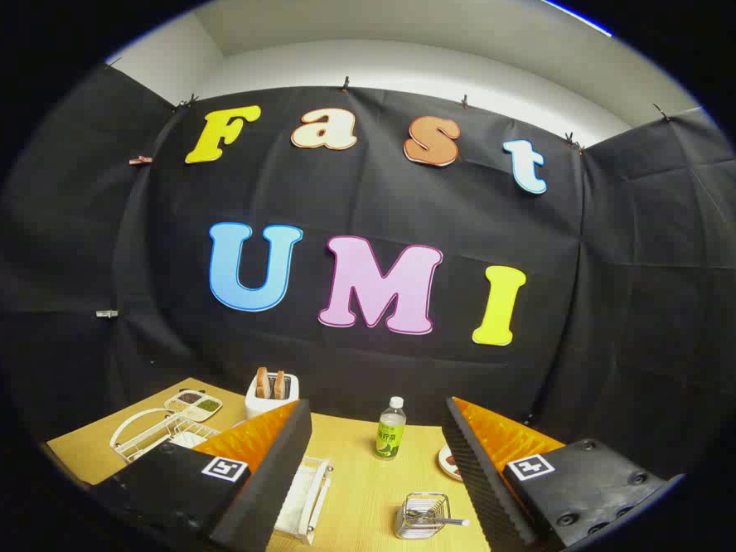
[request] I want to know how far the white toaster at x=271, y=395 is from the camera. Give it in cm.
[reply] About 55.2 centimeters
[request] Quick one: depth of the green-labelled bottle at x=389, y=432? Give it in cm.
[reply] About 50.2 centimeters
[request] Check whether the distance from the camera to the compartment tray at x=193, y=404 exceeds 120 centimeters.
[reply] No
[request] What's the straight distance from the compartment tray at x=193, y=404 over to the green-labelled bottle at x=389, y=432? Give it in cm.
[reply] About 55.4 centimeters
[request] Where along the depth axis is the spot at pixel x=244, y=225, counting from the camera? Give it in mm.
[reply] About 805 millimeters
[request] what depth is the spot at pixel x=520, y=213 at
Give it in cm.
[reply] About 81.8 centimeters
